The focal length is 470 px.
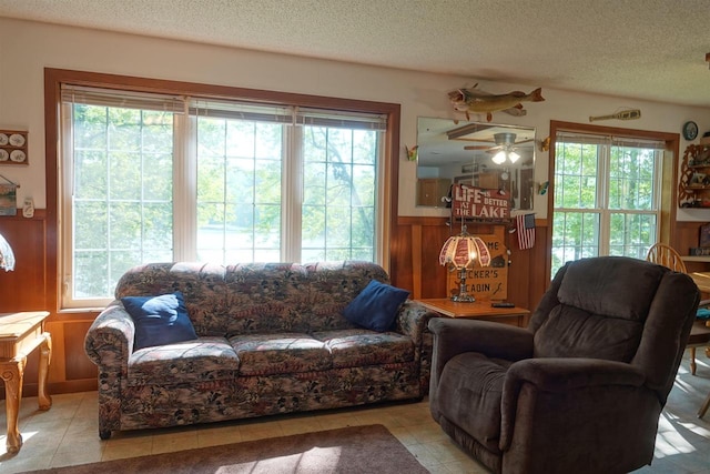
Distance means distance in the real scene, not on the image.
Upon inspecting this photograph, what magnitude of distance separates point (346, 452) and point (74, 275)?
7.46 ft

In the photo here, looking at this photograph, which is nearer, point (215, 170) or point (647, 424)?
point (647, 424)

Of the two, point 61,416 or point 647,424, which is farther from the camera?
point 61,416

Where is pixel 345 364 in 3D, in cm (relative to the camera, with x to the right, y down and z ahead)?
(-6, 78, 287)

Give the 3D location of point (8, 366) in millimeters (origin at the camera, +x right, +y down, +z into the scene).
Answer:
(-1738, 651, 2365)

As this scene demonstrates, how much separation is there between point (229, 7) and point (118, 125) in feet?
3.99

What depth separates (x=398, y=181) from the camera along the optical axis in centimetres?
395

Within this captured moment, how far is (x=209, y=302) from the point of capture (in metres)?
3.18

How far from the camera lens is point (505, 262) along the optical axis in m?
4.24

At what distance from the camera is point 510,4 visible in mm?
2691

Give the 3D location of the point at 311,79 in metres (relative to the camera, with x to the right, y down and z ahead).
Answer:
(-0.34, -1.23, 3.68)

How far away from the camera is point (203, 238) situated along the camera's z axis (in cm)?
354

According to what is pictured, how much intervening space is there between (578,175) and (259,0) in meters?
3.50

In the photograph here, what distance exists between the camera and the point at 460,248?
11.5 feet

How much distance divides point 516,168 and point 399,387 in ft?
7.72

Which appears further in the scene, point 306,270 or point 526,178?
point 526,178

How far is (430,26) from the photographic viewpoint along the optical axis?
302 cm

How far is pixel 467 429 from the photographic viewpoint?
7.39 ft

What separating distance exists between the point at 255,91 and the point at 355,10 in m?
1.07

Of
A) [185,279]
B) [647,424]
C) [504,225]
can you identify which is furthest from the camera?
[504,225]

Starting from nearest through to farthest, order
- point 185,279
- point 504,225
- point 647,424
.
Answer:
point 647,424, point 185,279, point 504,225

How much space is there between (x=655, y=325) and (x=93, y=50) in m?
3.67

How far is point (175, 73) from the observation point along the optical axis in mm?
3354
